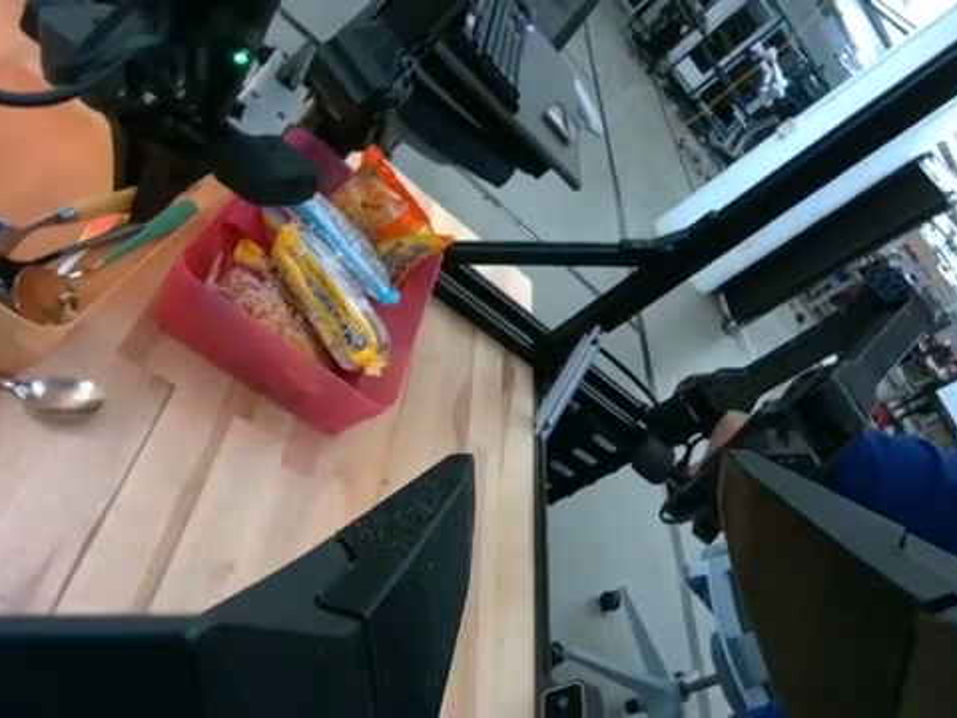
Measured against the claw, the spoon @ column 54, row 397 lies left.
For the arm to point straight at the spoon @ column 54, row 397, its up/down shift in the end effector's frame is 9.5 centimeters down.
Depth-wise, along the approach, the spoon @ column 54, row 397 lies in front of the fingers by 25.9 centimeters.
